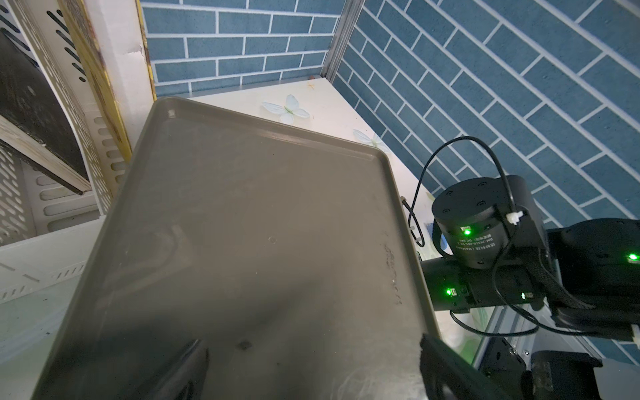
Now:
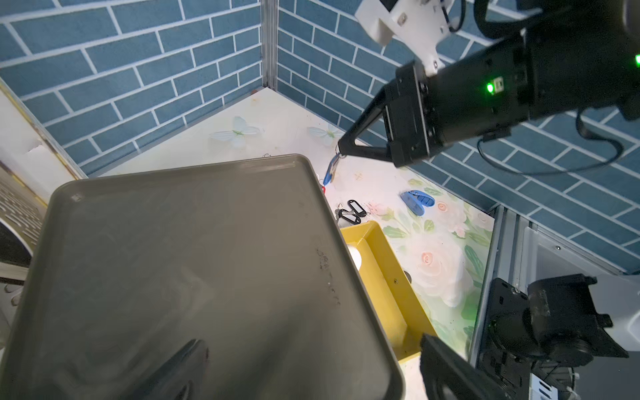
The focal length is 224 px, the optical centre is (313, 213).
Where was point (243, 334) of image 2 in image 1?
[310, 301]
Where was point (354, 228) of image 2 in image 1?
hidden
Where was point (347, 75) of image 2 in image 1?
[408, 93]
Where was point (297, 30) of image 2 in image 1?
[373, 34]
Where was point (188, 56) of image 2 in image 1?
[267, 20]
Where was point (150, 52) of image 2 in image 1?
[236, 3]
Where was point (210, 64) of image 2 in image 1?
[283, 35]
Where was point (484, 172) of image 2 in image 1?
hidden
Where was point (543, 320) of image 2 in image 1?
[545, 394]
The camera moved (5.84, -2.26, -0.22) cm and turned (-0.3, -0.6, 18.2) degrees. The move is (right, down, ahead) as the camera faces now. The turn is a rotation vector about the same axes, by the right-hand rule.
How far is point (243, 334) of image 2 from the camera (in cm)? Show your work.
In image 1: (310, 301)
Lens distortion: small, but non-square pixels can throw off triangulation
Depth by eye ≈ 13.8 cm
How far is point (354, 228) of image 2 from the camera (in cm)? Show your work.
In image 1: hidden, so can't triangulate
Depth by eye ≈ 38.9 cm
